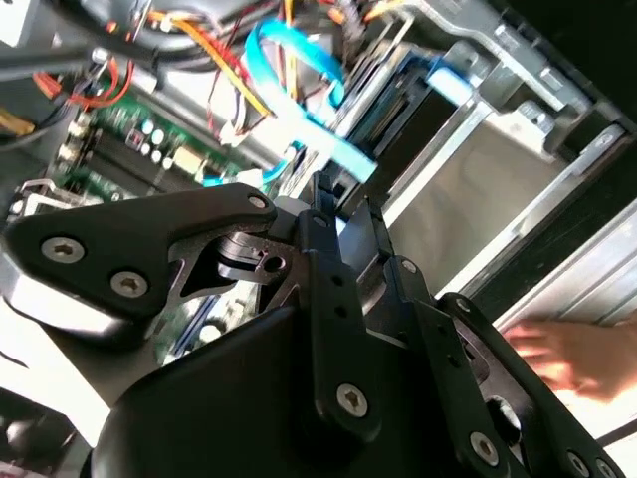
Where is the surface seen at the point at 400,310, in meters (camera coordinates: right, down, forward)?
(0.022, 0.019, 0.102)

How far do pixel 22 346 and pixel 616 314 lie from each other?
0.48 m

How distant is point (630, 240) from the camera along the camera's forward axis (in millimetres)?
354

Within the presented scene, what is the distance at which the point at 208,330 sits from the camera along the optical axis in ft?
1.25

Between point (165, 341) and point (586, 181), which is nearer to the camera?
point (586, 181)

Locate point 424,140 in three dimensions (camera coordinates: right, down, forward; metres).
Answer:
(0.044, -0.039, 0.161)

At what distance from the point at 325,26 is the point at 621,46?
13.9 cm

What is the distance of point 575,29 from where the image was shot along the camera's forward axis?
0.401 ft

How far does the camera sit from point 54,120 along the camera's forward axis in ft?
0.94

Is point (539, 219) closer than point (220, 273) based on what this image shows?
No

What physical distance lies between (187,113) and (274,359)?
10.65 inches

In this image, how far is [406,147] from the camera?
162 mm

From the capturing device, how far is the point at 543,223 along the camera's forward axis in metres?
0.16

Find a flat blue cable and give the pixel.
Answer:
[342, 154]

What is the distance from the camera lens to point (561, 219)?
15.3cm

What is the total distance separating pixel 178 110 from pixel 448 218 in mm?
213

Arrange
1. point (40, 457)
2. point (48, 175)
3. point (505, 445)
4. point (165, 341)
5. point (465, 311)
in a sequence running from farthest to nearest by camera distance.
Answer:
point (165, 341)
point (48, 175)
point (40, 457)
point (465, 311)
point (505, 445)

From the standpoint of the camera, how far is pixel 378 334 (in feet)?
0.30
